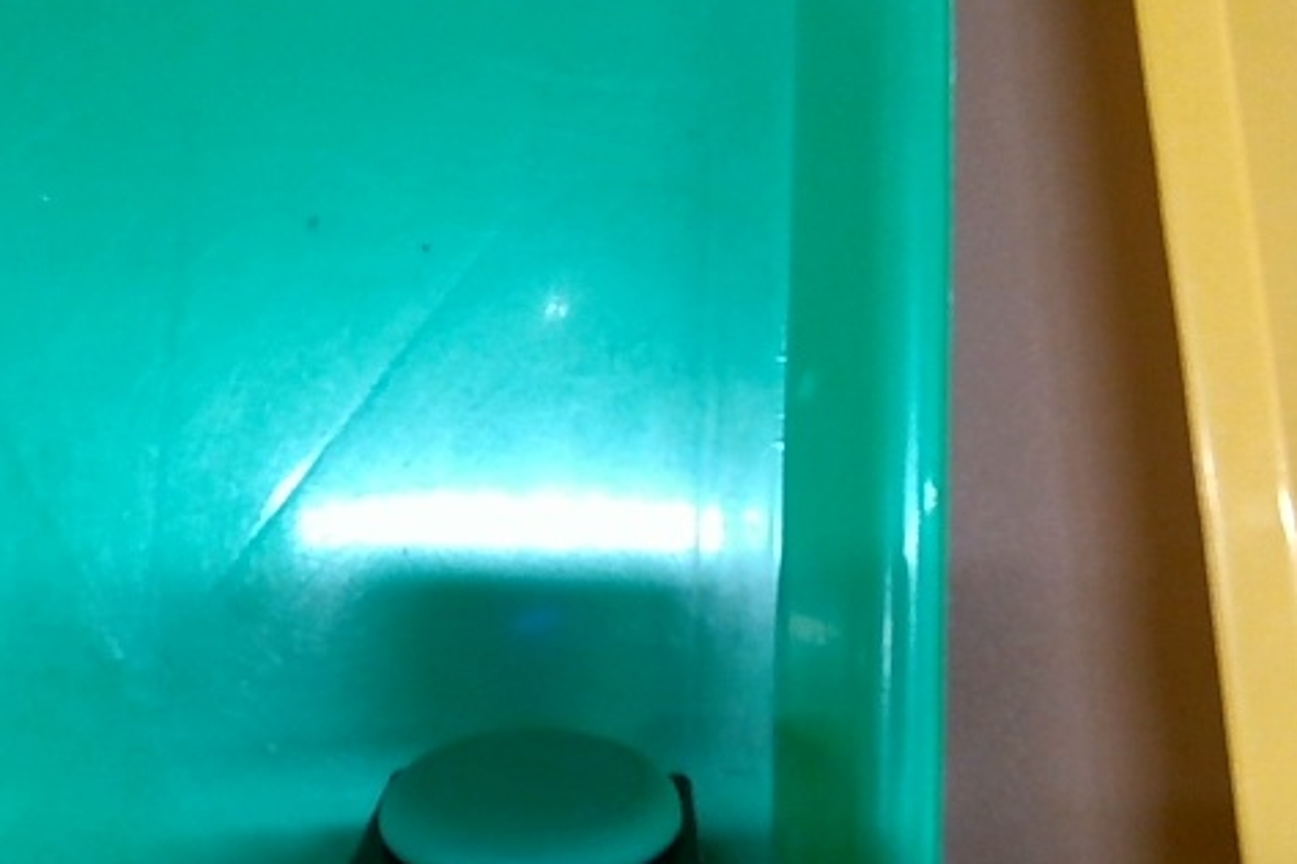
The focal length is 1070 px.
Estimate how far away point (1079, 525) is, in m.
0.185
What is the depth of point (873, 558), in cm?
16.5
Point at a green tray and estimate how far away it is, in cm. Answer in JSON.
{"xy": [338, 250], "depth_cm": 18.6}
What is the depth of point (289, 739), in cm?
17.6
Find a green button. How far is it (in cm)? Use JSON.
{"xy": [527, 818], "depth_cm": 13.1}
